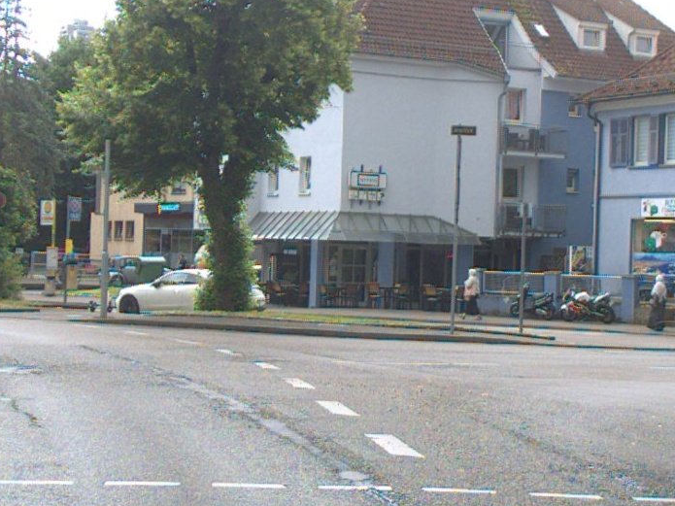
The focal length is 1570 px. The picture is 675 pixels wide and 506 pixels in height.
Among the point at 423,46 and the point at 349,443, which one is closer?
the point at 349,443

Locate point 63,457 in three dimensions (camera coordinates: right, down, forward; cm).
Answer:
(-200, 142, 1141)

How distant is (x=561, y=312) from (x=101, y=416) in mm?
36871

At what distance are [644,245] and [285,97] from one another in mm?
20309

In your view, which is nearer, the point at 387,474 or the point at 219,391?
the point at 387,474

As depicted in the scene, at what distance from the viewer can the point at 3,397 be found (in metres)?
16.2

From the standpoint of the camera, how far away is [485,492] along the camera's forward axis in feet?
33.7

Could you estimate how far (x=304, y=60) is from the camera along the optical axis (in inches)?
1529

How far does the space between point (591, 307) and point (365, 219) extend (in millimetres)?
11087

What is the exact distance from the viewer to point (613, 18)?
212 ft

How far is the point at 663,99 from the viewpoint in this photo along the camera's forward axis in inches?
2043

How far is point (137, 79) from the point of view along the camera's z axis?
34935 mm

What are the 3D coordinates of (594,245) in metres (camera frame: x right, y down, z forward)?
(8.85, -0.25, 54.00)

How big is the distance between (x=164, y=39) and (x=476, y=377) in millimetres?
20857

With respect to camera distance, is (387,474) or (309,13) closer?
(387,474)

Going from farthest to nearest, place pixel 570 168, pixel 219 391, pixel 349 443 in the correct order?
pixel 570 168
pixel 219 391
pixel 349 443

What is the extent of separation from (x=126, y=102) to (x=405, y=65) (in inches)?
820

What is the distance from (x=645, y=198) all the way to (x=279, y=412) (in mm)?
38995

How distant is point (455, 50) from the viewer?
58.7 m

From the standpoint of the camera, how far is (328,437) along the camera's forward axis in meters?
13.3

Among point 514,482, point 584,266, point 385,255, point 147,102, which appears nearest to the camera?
point 514,482

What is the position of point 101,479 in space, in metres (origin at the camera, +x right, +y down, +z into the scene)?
(-1.56, 1.43, 10.38)

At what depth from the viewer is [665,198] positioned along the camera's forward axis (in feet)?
169
